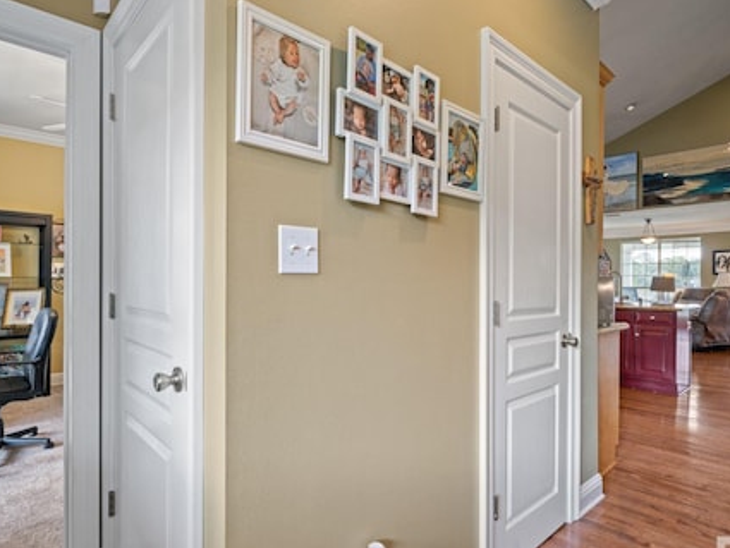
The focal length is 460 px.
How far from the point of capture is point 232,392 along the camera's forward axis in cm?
104

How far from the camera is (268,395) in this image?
1102 millimetres

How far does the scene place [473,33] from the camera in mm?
1721

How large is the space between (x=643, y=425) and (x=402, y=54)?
12.2ft

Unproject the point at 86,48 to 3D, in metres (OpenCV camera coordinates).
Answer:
(-1.04, -0.84, 1.68)

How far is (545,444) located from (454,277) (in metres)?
1.02

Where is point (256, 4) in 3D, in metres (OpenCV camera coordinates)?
(-0.26, -0.64, 1.09)

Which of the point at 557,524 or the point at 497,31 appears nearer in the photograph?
the point at 497,31

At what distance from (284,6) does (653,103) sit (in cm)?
961

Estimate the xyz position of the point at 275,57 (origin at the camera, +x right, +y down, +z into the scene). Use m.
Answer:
(-0.22, -0.52, 1.11)

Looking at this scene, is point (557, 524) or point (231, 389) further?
point (557, 524)

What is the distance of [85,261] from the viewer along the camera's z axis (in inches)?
65.4

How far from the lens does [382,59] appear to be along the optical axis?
1338 mm

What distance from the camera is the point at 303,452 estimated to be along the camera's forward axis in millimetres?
1172

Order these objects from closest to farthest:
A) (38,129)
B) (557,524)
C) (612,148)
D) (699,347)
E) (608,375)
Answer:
1. (557,524)
2. (608,375)
3. (38,129)
4. (699,347)
5. (612,148)

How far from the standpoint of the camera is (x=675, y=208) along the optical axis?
9165 mm

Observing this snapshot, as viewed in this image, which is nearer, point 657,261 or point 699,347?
point 699,347

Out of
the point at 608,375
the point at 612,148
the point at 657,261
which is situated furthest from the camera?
the point at 657,261

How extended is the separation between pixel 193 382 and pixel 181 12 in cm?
96

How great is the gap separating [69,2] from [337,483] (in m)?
1.91

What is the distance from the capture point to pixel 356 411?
4.25 feet

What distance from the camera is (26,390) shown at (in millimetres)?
2905

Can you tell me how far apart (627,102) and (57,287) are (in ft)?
29.5
